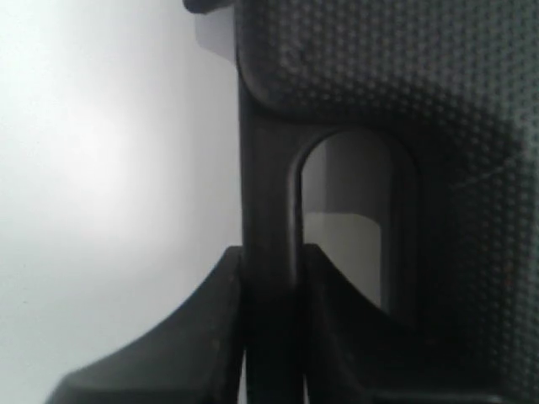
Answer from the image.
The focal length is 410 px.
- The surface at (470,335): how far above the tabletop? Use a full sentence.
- The surface at (470,335) is 5.2 cm above the tabletop.
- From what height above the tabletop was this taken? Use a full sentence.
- The lens's height over the tabletop is 12.7 cm.
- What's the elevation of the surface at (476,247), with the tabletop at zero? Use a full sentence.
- Relative to the tabletop, the height of the surface at (476,247) is 5.2 cm.
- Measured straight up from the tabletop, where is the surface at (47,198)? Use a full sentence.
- The surface at (47,198) is 0.0 cm above the tabletop.
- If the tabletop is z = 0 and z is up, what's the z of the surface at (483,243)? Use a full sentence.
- Measured up from the tabletop, the surface at (483,243) is at 5.3 cm.
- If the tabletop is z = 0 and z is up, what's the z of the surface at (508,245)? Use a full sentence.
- Measured up from the tabletop, the surface at (508,245) is at 5.5 cm.
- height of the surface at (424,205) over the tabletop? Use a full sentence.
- Relative to the tabletop, the height of the surface at (424,205) is 4.4 cm.
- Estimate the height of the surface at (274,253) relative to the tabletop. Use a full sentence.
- Measured up from the tabletop, the surface at (274,253) is at 3.8 cm.
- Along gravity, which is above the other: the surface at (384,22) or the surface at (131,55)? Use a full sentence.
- The one that's higher is the surface at (384,22).
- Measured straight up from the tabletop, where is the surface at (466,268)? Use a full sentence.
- Relative to the tabletop, the height of the surface at (466,268) is 5.1 cm.
